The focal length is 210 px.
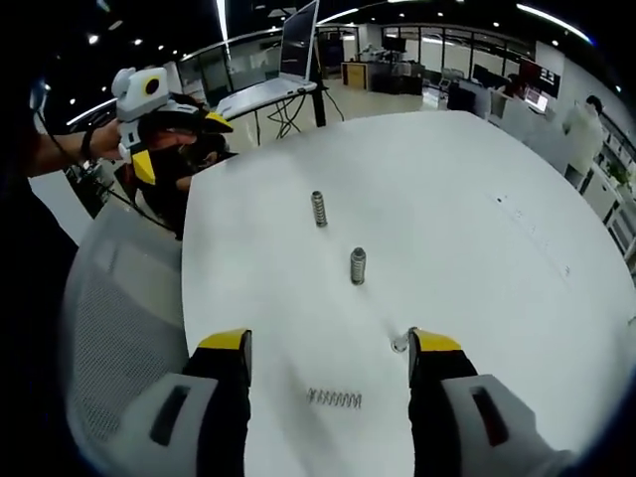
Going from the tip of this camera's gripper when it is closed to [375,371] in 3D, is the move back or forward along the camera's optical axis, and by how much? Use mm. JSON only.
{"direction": "forward", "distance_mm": 55}

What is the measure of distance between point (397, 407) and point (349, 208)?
0.282 metres

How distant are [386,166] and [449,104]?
442.1 cm

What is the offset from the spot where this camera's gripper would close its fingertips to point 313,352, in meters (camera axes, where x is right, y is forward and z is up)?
(-0.018, 0.074, -0.052)

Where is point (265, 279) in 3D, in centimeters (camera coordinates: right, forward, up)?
(-7.8, 26.1, -4.7)

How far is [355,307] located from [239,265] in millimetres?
168

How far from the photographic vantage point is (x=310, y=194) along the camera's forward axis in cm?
36.0

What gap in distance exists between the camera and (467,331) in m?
0.187

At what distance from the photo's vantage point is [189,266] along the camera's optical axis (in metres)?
0.286

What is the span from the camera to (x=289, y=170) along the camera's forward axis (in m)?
0.421

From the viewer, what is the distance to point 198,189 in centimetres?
43.2

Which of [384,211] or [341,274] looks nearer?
[341,274]

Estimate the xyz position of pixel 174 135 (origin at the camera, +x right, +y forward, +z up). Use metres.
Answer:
(-0.223, 0.217, 0.158)

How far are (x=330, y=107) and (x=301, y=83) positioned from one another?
2.917 metres

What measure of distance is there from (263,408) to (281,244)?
216mm

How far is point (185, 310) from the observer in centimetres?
23.9

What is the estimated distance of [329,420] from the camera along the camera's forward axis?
0.494ft

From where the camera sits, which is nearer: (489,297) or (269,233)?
(489,297)

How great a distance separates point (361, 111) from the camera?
264.7 centimetres

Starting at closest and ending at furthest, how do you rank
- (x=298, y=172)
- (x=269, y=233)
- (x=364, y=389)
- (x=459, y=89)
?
1. (x=364, y=389)
2. (x=269, y=233)
3. (x=298, y=172)
4. (x=459, y=89)

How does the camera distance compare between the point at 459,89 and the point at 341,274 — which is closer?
the point at 341,274

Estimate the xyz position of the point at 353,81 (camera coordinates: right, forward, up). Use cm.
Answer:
(61.7, 381.4, 375.8)

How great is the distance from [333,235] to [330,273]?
6.3 cm

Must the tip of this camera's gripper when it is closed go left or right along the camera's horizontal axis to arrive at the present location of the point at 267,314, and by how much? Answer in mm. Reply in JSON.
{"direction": "left", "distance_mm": 73}

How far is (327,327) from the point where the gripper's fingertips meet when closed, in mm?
95

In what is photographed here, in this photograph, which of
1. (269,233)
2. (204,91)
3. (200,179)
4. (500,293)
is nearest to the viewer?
(500,293)

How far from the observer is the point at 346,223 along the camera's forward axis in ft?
1.010
